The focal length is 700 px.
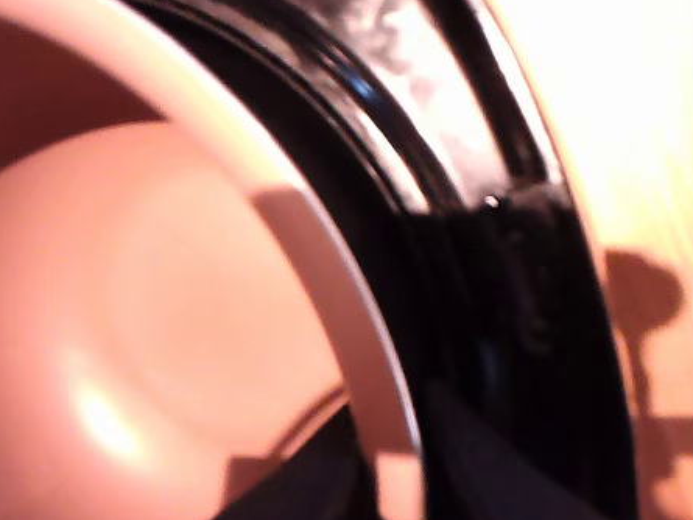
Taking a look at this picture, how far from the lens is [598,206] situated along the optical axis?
28.6cm

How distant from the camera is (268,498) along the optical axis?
9.1cm

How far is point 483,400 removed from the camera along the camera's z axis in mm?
146

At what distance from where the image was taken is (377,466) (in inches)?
4.03

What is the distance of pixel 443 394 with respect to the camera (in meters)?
0.123

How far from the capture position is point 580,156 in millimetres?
284

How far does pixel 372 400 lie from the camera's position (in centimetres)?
10.0

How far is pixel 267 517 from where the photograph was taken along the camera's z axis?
0.284ft

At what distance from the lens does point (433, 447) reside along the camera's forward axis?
0.111 metres
